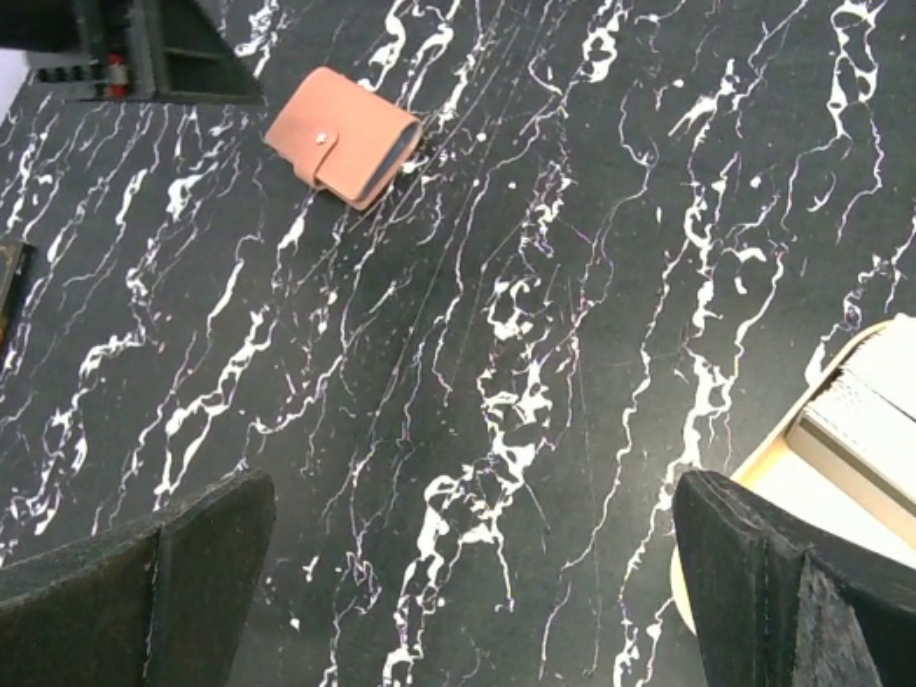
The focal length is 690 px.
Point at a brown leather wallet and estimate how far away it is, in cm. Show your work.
Location: (343, 138)
Endpoints: (311, 184), (371, 94)
Size in the image = sqrt((371 - 311)^2 + (184 - 94)^2) = 108 px
Physical size ≈ 7.8 cm
Distance = focal length * physical size / size in the image = 690 * 7.8 / 108 = 49.8 cm
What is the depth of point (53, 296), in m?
0.57
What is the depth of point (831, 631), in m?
0.08
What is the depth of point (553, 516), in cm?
39.5
